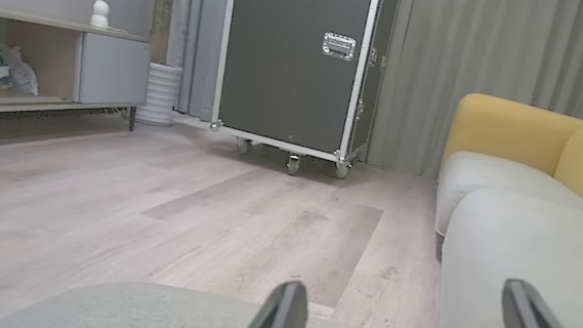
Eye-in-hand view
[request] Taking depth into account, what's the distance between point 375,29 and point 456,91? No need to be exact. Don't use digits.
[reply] One hundred fifteen centimetres.
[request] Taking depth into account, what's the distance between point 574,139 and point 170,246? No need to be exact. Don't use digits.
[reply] Two hundred one centimetres.
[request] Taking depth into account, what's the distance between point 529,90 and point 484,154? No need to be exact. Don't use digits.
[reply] One hundred nine centimetres.
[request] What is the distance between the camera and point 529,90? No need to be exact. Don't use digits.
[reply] Three hundred thirty-seven centimetres.
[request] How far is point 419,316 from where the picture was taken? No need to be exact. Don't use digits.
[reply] One hundred thirty centimetres.
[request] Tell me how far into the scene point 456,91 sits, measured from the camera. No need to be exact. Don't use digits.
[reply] Three hundred fifty-one centimetres.
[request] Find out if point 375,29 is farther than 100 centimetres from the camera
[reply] Yes.
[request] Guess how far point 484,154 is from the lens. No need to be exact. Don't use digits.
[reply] Two hundred sixty centimetres.
